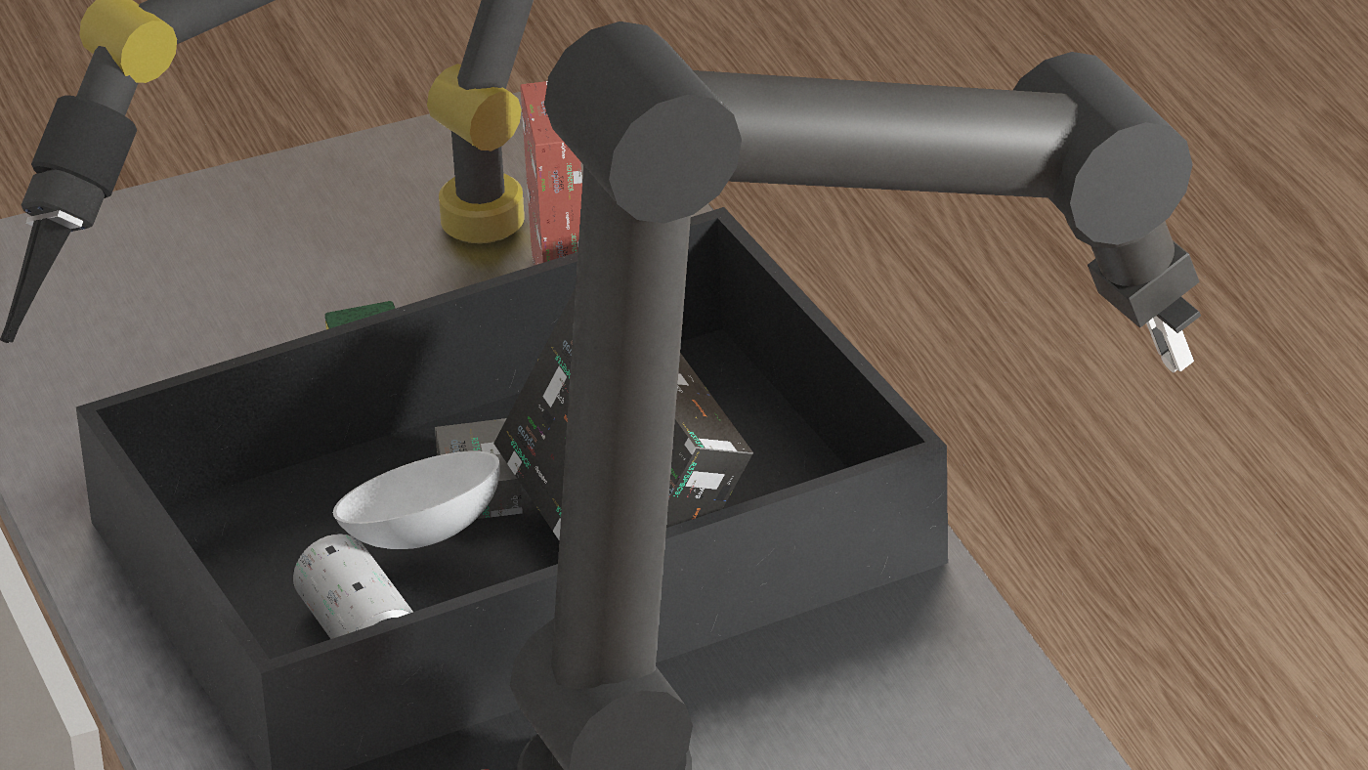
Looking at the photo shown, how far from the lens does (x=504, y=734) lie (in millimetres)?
3989

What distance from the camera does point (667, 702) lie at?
12.533ft

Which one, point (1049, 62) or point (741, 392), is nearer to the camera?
point (1049, 62)

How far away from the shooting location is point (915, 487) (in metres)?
4.084

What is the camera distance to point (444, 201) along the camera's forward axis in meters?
4.551

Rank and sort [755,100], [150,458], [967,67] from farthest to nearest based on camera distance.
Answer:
[967,67] > [150,458] > [755,100]

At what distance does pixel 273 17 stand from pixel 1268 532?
1542mm

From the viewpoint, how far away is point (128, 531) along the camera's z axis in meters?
4.126

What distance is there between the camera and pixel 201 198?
4.632 meters

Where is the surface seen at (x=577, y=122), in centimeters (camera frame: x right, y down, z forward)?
(-7.5, -18.6, 356.7)

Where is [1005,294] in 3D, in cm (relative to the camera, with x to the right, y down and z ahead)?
(35.5, -10.0, 555.8)

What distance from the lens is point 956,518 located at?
523.2cm

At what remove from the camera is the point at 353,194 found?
4627 millimetres

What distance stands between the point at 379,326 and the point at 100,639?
1.202 feet

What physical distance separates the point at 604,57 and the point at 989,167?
309 millimetres

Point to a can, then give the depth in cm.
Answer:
(345, 586), 404.2 cm

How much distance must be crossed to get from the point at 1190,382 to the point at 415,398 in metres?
1.346

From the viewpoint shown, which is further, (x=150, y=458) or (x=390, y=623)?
(x=150, y=458)
